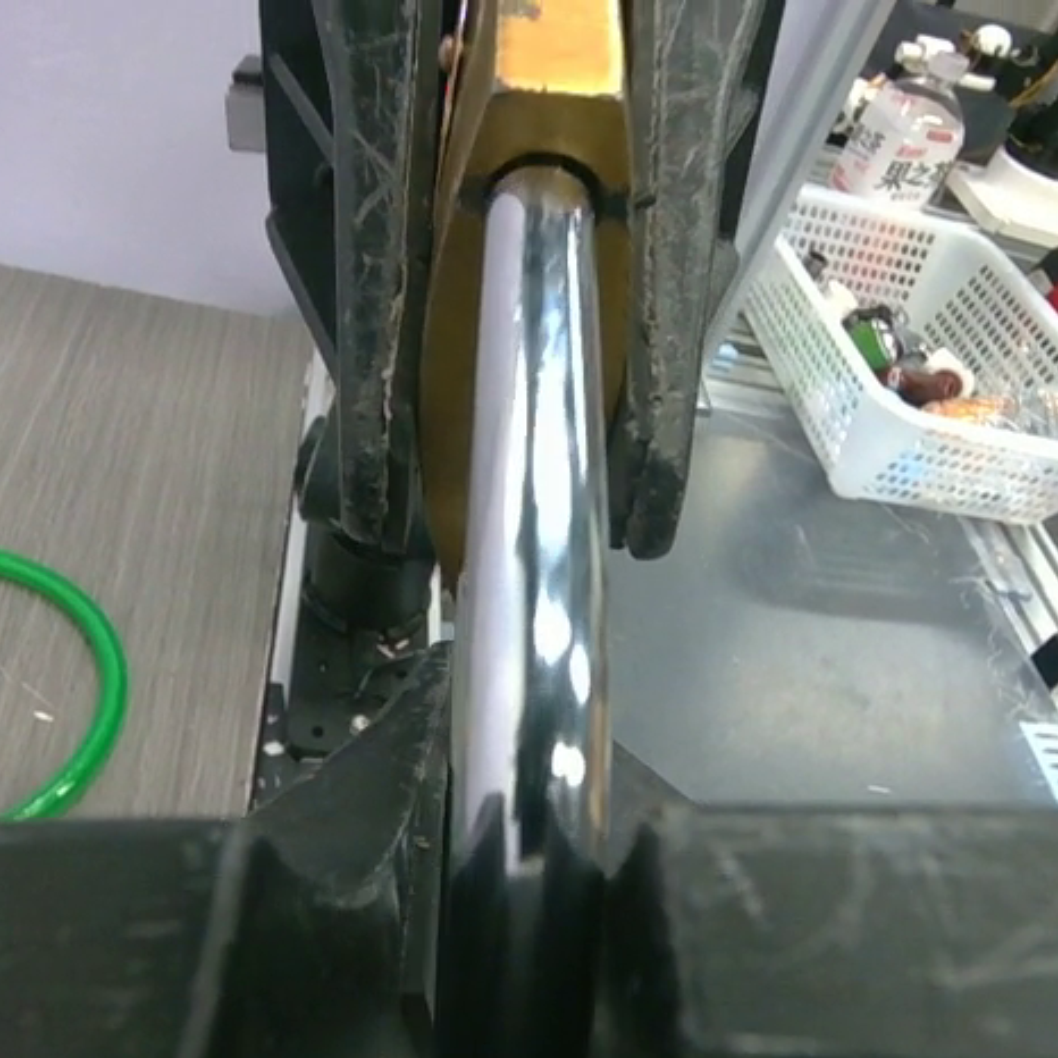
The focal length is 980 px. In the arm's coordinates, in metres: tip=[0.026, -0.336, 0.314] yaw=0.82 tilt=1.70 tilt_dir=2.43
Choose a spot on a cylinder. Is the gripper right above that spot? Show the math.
Cylinder: at (527, 675)
Going straight down, the gripper lands at: (483, 668)
Error right in the image ≈ -0.013 m, after correcting for the viewing angle (in raw pixels, the point is right of the landing spot)
Error up in the image ≈ -0.060 m
Image right, in the arm's axes = (cos(yaw), sin(yaw)) = (cos(0.82), sin(0.82)) = (0.682, 0.731)
Image up, in the arm's axes = (-sin(yaw), cos(yaw)) = (-0.731, 0.682)
Move = error right × image right + error up × image up = -0.013 × (0.682, 0.731) + (-0.060) × (-0.731, 0.682) = (0.035, -0.050) m
Target = tip + move = (0.026, -0.336) + (0.035, -0.050) = (0.061, -0.386) m
Length of the move = √(0.035² + (-0.050)²) = 0.061 m
Lined up (within 0.02 m)? 0.061 ≥ 0.02, so no
